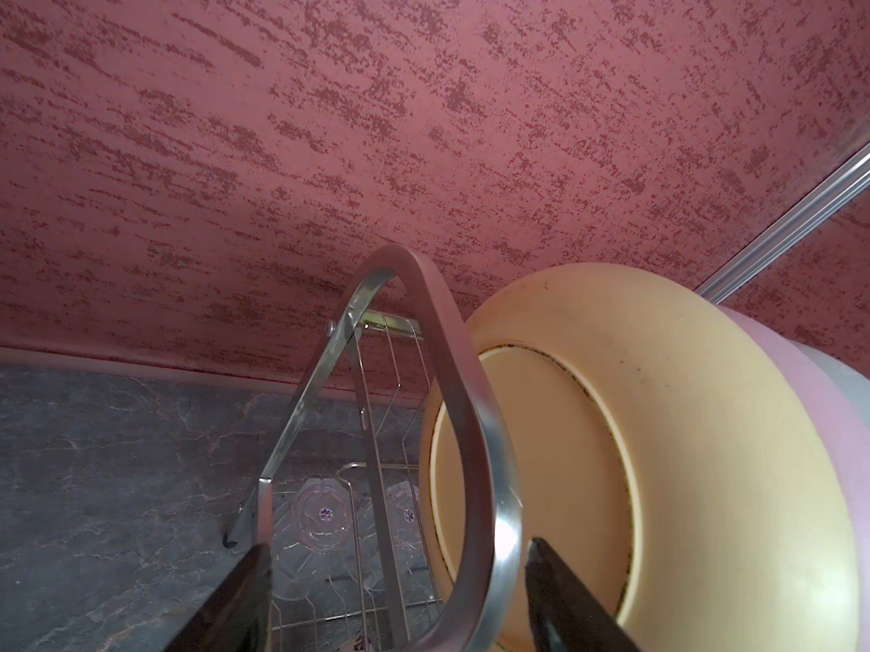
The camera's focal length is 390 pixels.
what sideways move puts the gripper in line with the arched steel handle? Right 0.018m
gripper has to go right for the tan-yellow plate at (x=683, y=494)? Answer yes or no. Yes
camera view, up or down, to get the fingers pointed at the arched steel handle Down
Tell me how much farther the gripper must advance to line up with the tan-yellow plate. 0.019m
